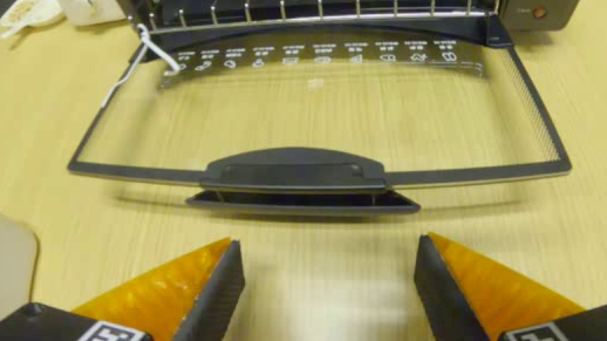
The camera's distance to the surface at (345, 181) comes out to 16 cm.
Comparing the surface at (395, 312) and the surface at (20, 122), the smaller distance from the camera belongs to the surface at (395, 312).
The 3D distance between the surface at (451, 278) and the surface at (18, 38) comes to 51 cm.
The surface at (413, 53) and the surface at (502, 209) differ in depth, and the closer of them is the surface at (502, 209).
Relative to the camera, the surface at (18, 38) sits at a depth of 35 cm.
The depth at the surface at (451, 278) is 12 cm.
